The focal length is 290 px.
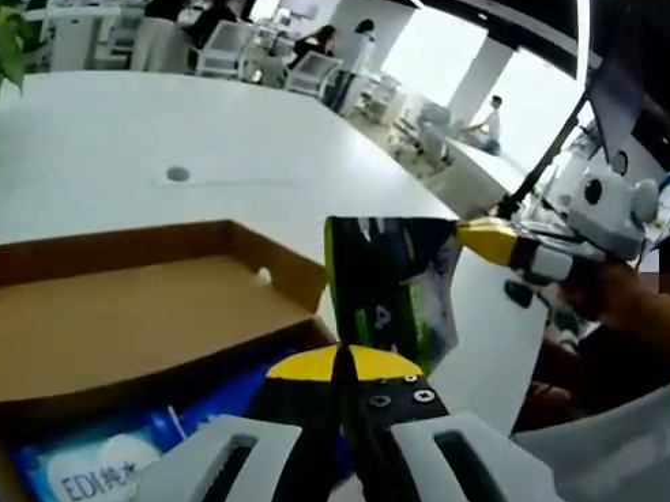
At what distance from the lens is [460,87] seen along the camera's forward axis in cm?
407.3

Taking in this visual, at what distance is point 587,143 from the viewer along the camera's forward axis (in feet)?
3.842

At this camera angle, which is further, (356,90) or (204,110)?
(356,90)

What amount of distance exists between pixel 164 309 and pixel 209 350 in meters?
0.067

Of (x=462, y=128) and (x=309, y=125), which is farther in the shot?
(x=462, y=128)

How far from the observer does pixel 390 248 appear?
176mm

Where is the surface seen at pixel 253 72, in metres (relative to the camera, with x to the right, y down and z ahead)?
(-1.087, -2.283, 3.131)

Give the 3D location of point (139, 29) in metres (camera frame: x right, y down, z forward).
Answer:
(-1.723, -1.814, 1.469)

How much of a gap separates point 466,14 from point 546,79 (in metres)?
1.903

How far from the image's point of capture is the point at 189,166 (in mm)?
421

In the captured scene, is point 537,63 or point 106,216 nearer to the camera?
point 106,216

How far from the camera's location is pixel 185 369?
154 millimetres

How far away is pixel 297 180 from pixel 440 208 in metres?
0.435

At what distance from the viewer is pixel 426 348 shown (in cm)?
20.5

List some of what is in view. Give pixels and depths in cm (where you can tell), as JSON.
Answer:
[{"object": "box", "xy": [105, 317]}, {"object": "pouch", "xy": [394, 285], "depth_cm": 17.9}]

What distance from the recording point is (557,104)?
10.111 feet

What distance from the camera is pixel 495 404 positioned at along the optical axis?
331mm

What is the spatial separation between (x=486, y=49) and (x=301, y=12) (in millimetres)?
3219
